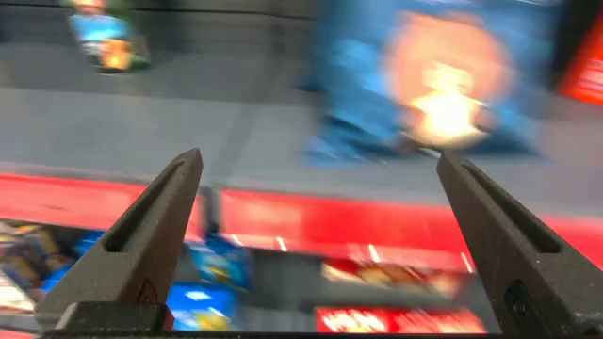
Question: Can you tell how much farther the camera is from pixel (555,100) than from pixel (129,312) (inches)?
Answer: Approximately 12.3 in.

Question: Can you tell how much farther the camera is from pixel (182,306) than from pixel (418,187) (inches)?
Answer: Approximately 8.7 in.

Question: Can you tell how much farther the camera is from pixel (140,52) than from pixel (155,276) (inches)?
Answer: Approximately 12.8 in.

Question: How far does pixel (48,75) lie from the point of view of this shot (inches)?
Answer: Close to 16.4 in.

Question: What's the distance between pixel (555,100) and pixel (140,52) (inches)?
Answer: Estimated: 20.8 in.

